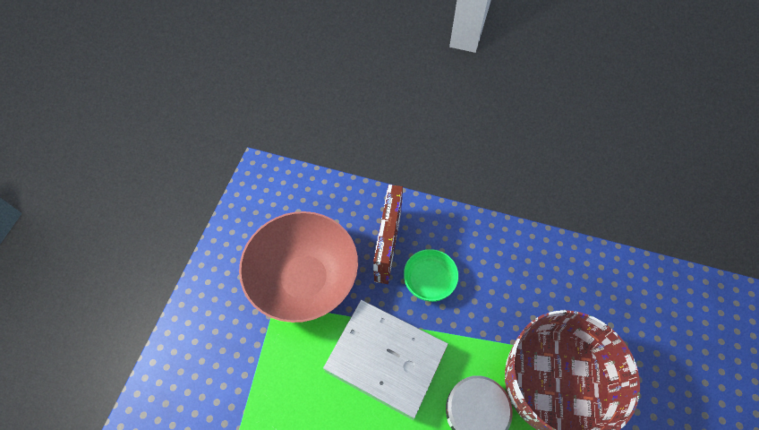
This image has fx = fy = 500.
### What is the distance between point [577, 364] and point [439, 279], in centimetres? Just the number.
23.0

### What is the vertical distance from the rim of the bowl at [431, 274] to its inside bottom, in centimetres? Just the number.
2.0

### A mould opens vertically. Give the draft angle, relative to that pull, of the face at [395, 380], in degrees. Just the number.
90

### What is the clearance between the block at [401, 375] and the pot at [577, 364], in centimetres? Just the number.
8.3

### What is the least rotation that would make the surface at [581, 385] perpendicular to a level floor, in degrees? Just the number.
90

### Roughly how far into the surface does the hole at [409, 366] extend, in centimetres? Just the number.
0.3

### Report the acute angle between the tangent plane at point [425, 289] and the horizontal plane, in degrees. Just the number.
0

